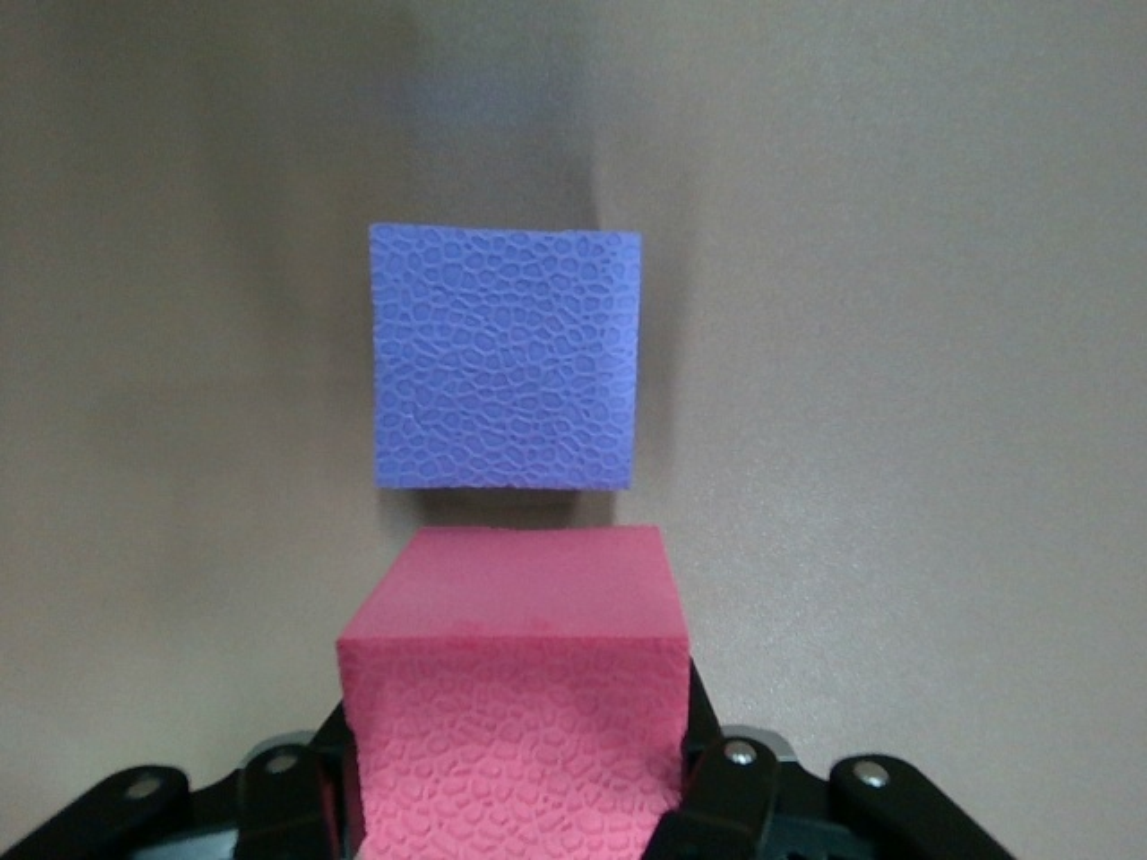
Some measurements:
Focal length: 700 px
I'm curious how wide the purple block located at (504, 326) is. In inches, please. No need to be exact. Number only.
2

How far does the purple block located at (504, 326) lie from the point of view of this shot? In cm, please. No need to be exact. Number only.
15

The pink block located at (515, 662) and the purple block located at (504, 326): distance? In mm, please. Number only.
72

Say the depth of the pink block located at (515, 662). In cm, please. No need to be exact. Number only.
11

